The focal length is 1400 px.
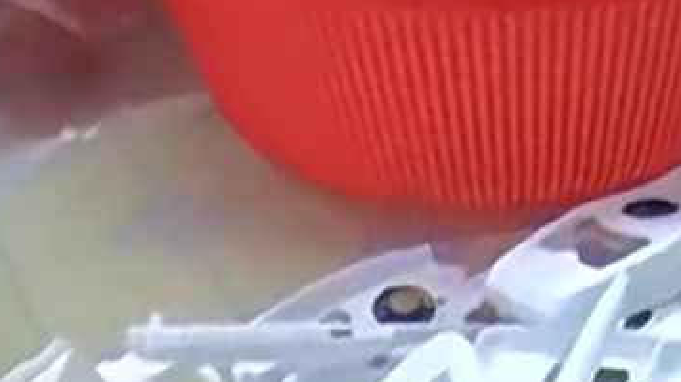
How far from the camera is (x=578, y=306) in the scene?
0.553m

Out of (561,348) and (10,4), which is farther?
(10,4)

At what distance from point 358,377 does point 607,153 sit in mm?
347

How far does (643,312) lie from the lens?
23.68 inches

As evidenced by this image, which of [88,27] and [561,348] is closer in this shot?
[561,348]

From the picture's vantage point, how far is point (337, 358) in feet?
1.872

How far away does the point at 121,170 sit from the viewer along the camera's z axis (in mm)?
778

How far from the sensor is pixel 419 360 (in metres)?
0.535

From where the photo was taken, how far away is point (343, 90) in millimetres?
703

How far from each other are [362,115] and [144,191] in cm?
12.5

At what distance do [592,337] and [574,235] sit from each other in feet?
0.321

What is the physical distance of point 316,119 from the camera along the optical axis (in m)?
0.723

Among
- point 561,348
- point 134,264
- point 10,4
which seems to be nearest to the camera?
point 561,348

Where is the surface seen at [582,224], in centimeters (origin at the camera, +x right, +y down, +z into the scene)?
(10.8, 1.5, 62.4)

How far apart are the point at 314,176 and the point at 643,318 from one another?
8.37 inches

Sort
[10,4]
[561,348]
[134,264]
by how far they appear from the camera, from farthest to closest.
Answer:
[10,4], [134,264], [561,348]

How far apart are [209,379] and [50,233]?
0.177 meters

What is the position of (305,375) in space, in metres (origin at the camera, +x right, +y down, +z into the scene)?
(-0.014, 0.074, 0.579)

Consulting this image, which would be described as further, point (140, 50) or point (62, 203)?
point (140, 50)

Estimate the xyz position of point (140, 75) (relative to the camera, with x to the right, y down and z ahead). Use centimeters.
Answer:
(-11.8, -6.9, 84.9)

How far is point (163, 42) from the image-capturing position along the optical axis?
843mm

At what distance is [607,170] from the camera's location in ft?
2.910
